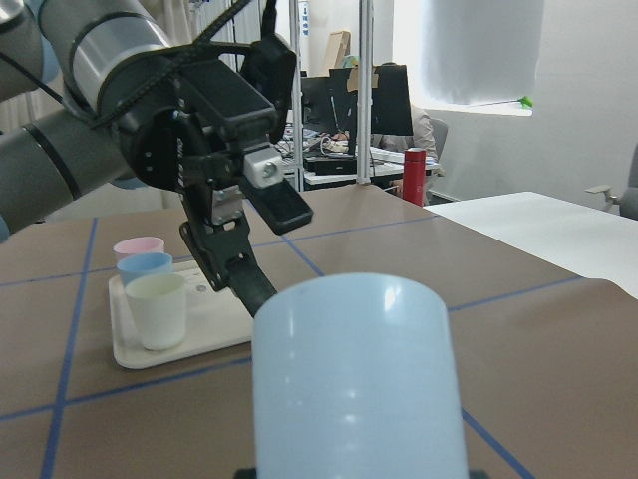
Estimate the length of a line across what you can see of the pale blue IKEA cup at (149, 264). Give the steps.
True size ≈ 7.6 cm
Edge pixels: (120, 273), (172, 257)
Size in pixels = sqrt((172 - 120)^2 + (273 - 257)^2) = 54 px
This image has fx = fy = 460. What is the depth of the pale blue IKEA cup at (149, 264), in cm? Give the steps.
Distance = focal length * true size / size in pixels = 460 * 7.6 / 54 = 64.7 cm
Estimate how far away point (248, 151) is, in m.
0.309
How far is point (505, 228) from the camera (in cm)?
134.8
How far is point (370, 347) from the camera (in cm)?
13.0
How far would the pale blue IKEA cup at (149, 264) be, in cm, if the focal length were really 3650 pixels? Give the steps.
Distance = focal length * true size / size in pixels = 3650 * 7.6 / 54 = 513.7 cm
